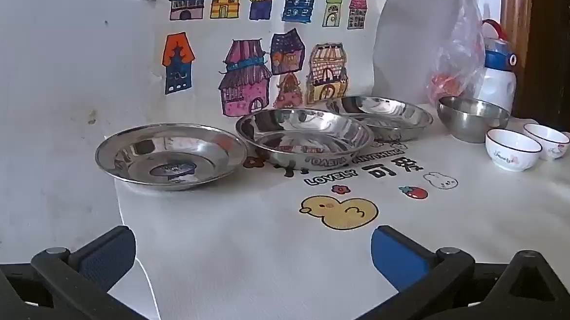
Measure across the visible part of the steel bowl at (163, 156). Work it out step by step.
Physical size ≈ 15.1 cm
Edges: (95, 157), (245, 157)
Apparent size = 245 − 95 = 150 px
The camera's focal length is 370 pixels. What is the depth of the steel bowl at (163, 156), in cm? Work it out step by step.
Depth = focal length × physical size ÷ apparent size = 370 × 15.1 ÷ 150 = 37.2 cm
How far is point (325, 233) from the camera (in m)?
0.283
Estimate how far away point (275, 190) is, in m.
0.347
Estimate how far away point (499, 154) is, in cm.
39.1
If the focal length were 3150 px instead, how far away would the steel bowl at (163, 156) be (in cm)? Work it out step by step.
Depth = focal length × physical size ÷ apparent size = 3150 × 15.1 ÷ 150 = 317.1 cm
